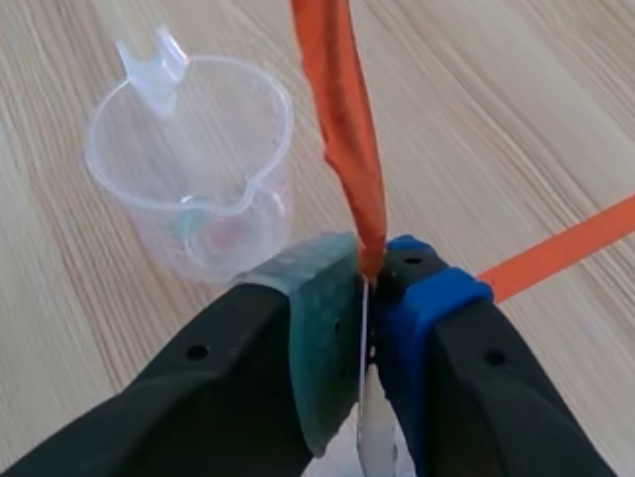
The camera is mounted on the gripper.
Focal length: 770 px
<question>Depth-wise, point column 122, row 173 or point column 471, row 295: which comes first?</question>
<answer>point column 471, row 295</answer>
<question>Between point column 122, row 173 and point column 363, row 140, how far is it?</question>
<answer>310mm</answer>
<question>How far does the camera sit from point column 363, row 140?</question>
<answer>100mm</answer>
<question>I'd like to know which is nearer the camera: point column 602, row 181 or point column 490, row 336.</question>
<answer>point column 490, row 336</answer>
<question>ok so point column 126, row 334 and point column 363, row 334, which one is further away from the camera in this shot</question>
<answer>point column 126, row 334</answer>
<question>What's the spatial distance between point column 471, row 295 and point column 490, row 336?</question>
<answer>10mm</answer>
